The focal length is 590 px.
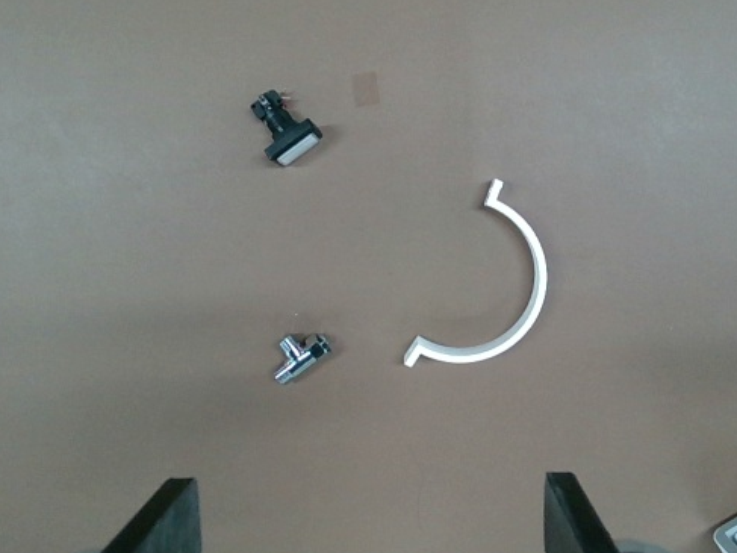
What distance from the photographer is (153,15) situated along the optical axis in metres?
0.555

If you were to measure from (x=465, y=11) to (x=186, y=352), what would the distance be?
422 millimetres

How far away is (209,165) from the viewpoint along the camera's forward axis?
0.569 m

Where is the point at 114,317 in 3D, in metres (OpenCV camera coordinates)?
(-0.249, 0.040, 0.596)

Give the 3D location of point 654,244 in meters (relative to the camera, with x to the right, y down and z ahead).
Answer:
(0.276, -0.031, 0.544)

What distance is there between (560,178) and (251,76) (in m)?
0.306

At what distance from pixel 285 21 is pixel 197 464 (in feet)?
1.448

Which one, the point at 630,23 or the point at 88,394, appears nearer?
the point at 630,23

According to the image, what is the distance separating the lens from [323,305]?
1.895 feet

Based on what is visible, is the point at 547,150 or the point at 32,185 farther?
the point at 32,185

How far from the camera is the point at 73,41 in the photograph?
1.851 ft

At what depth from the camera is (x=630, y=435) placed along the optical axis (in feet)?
1.872

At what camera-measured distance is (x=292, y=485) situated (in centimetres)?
60.4

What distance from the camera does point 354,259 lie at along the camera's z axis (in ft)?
1.869

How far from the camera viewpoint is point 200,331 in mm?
591

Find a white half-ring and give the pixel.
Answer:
(541, 278)

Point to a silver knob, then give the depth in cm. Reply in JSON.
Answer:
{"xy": [301, 355], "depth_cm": 56.8}

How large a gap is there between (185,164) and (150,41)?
0.384ft

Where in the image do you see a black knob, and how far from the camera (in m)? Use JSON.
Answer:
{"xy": [286, 135], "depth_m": 0.536}

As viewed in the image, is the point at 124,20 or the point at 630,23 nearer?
the point at 630,23
